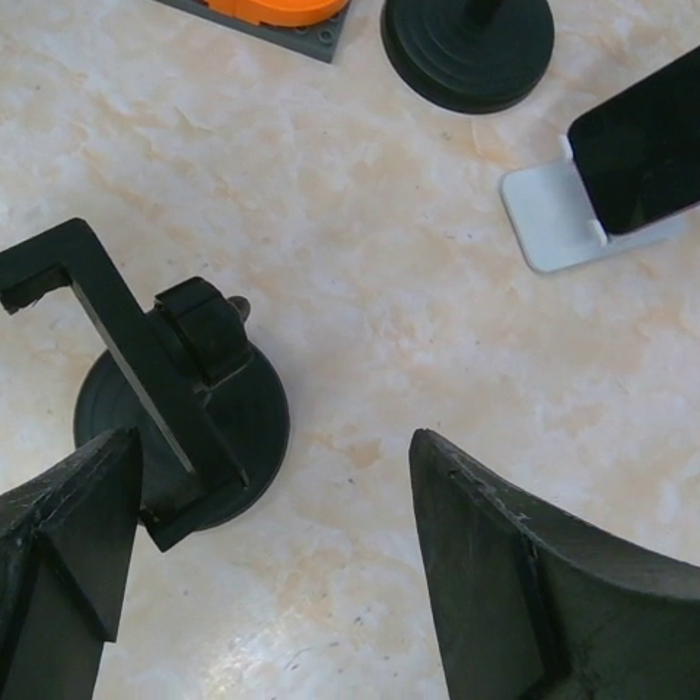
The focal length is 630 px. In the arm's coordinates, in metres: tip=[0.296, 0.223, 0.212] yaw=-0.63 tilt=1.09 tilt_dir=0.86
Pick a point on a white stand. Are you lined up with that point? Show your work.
White stand: at (560, 234)
Spot straight below the gripper: (220, 470)
Error right in the picture ≈ 0.203 m
Error up in the picture ≈ 0.143 m
Picture right, in the arm's axes = (cos(yaw), sin(yaw)) = (cos(-0.63), sin(-0.63)) = (0.808, -0.589)
Picture up, in the arm's axes = (-sin(yaw), cos(yaw)) = (0.589, 0.808)
Move = error right × picture right + error up × picture up = 0.203 × (0.808, -0.589) + 0.143 × (0.589, 0.808) = (0.248, -0.004) m
Goal = tip + move = (0.296, 0.223) + (0.248, -0.004) = (0.544, 0.219) m
Length of the move = √(0.248² + (-0.004)²) = 0.248 m
Lined up (within 0.02 m)? 0.248 ≥ 0.02, so no
